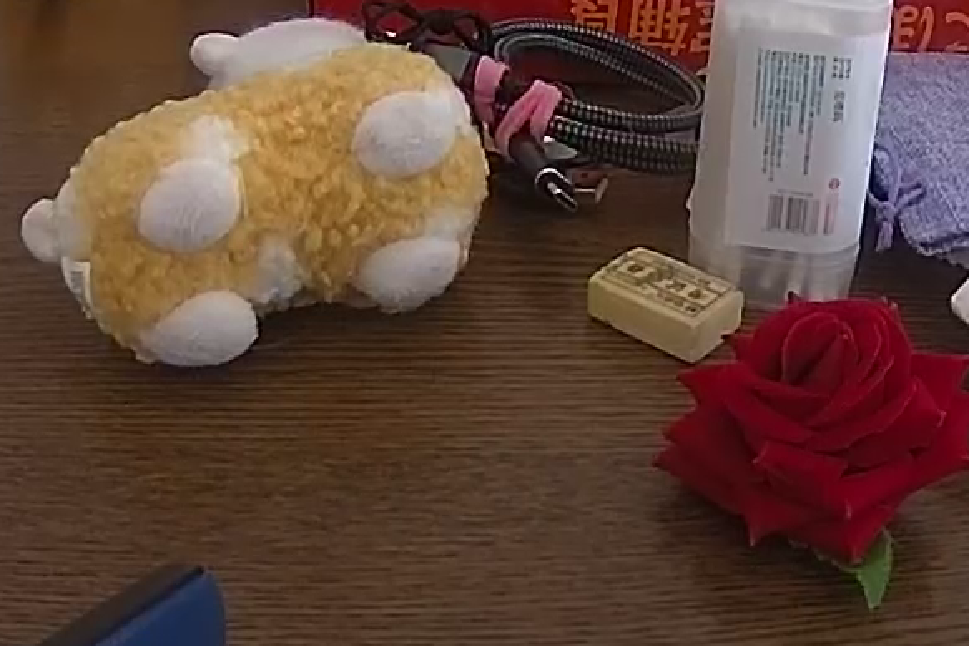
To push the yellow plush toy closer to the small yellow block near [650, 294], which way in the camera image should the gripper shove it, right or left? right
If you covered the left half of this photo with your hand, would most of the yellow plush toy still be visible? no
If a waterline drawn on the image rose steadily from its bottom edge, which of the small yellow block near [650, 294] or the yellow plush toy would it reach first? the small yellow block
